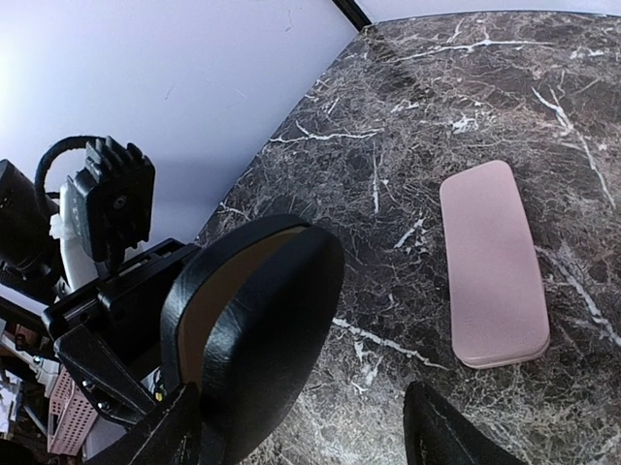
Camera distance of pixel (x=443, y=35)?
It's roughly 431 mm from the lens.
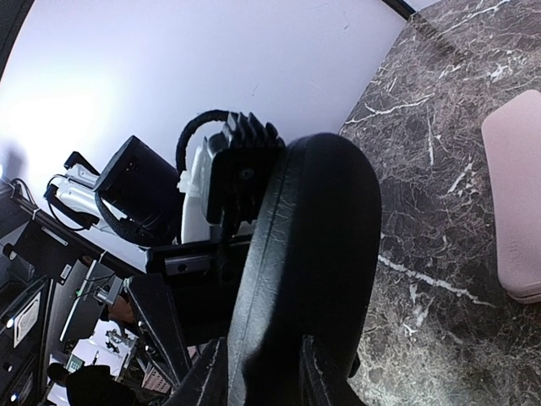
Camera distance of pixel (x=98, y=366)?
It's roughly 2070 mm from the lens.
